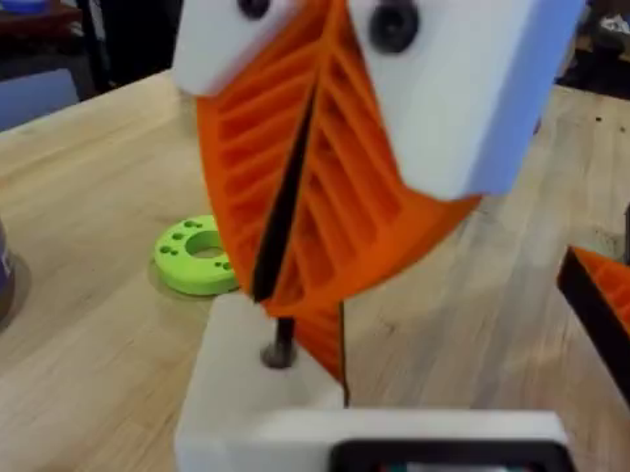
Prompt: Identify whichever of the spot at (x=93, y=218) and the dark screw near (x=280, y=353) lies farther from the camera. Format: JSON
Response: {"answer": "spot at (x=93, y=218)"}

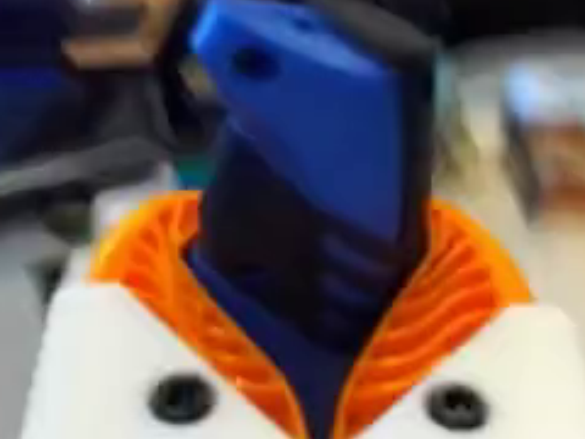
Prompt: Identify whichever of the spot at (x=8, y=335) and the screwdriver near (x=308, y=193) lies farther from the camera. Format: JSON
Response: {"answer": "spot at (x=8, y=335)"}

